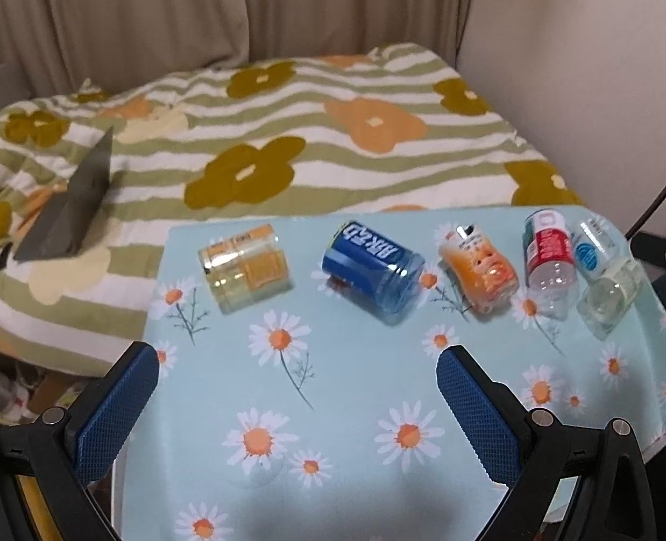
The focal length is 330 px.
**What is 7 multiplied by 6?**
7 multiplied by 6 is 42.

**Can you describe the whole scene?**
A light blue surface printed with daisies holds several plastic bottles and containers, most of them lying on their sides. Behind it is a bed with a striped, flowered cover and a dark, open laptop-like object on the left, with a curtain at the back. Two black gripper fingers with blue textured pads reach in from the bottom of the view.

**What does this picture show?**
It shows a robot gripper in front of a daisy-patterned table surface with a row of plastic bottles on it, next to a bed.

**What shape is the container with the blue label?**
Roughly cylindrical

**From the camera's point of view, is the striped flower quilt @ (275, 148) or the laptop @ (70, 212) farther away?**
The striped flower quilt

